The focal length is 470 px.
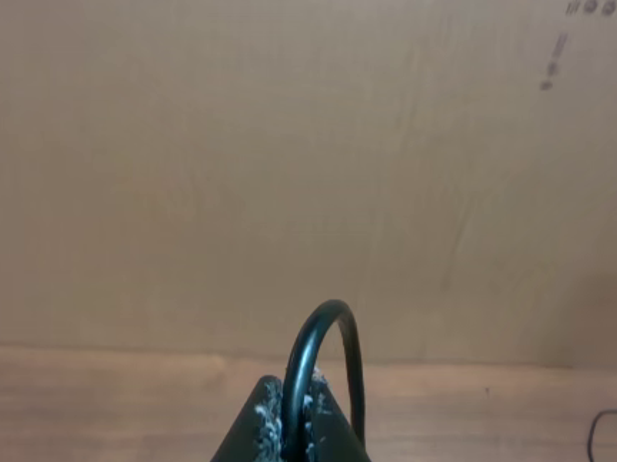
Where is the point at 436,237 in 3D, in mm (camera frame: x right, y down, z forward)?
(206, 10, 751)

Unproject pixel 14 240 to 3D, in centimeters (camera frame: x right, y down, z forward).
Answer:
(-45.7, 1.4, 70.9)

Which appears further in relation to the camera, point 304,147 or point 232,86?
point 304,147

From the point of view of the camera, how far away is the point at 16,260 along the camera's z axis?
2.383 feet

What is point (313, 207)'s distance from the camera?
711 mm

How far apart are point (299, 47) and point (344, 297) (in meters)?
0.410

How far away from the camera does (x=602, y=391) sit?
34.05 inches

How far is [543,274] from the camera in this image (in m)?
0.801

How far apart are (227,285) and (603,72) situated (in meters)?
0.634

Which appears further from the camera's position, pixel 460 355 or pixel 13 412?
pixel 460 355

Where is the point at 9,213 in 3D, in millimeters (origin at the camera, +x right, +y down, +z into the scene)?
(-450, -27, 686)

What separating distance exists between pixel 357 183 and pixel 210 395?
421 mm

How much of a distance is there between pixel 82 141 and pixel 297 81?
1.020ft

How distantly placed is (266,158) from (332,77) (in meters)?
0.145

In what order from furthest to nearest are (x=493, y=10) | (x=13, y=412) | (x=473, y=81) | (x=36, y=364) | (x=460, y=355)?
(x=460, y=355), (x=36, y=364), (x=13, y=412), (x=473, y=81), (x=493, y=10)

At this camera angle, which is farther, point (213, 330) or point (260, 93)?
point (213, 330)

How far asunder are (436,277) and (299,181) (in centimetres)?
29.3

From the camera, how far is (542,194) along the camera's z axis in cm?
72.4

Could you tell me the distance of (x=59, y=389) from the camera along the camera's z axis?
735 millimetres

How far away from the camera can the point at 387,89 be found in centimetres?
63.1

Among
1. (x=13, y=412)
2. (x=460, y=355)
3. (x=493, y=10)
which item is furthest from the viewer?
(x=460, y=355)

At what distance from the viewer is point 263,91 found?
2.043 feet

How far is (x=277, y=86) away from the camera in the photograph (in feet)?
2.037
